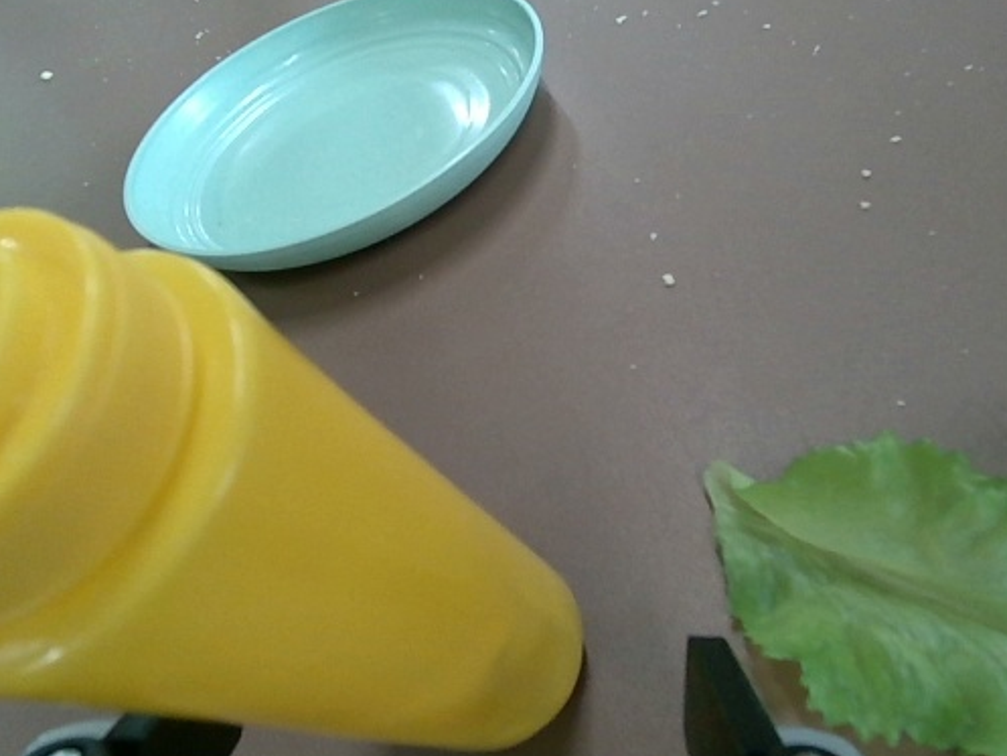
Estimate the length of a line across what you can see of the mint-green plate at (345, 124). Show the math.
Physical span ≈ 19.0 cm
Edges: (137, 230), (541, 28)
Span in pixels = √((541 - 137)² + (230 - 28)²) = 452 px
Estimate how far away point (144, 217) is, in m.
0.332
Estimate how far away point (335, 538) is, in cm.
9.8
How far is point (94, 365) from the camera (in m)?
0.071
